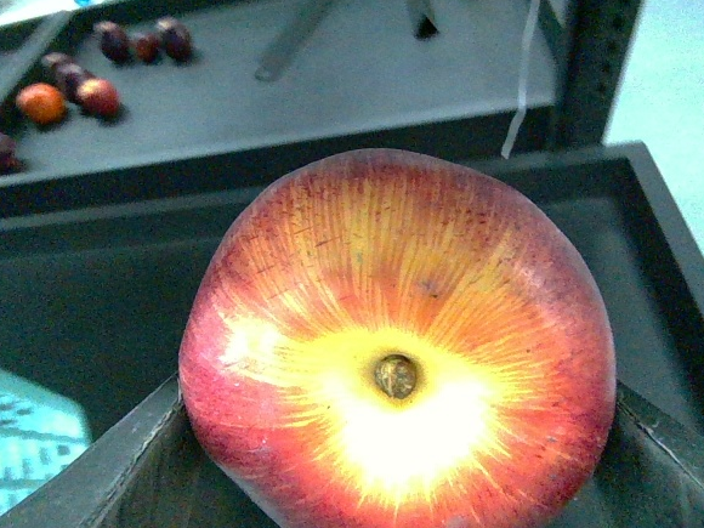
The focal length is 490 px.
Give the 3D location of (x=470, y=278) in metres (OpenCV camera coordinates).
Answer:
(0.016, 0.002, 0.067)

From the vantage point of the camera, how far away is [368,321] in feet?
0.229

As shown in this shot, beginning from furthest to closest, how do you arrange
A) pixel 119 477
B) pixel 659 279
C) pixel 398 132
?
pixel 398 132
pixel 659 279
pixel 119 477

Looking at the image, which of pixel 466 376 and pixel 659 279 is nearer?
pixel 466 376

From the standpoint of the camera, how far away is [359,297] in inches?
2.72

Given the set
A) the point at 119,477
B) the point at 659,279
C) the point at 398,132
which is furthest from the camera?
the point at 398,132

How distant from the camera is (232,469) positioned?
77 mm

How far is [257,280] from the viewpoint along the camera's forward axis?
0.235ft

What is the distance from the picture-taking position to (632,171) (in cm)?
55.1

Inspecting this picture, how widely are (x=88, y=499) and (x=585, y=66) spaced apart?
59.8cm

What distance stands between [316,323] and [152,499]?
1.42 inches

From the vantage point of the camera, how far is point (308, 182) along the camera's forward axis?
0.076 metres

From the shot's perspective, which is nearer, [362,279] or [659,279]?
[362,279]

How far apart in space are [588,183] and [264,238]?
61.7 centimetres

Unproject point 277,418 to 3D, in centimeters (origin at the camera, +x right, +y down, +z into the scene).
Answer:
(-1.1, 2.3, 7.2)

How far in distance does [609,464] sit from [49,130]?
125.3 cm

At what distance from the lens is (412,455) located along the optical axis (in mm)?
73

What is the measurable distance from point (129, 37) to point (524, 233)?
57.29 inches

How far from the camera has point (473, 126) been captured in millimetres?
665

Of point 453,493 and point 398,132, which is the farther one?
point 398,132

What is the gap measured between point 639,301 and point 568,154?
19.3 centimetres

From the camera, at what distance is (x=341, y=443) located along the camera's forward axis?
0.239 ft

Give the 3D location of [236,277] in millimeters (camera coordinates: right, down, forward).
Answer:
(-18, 2, 74)
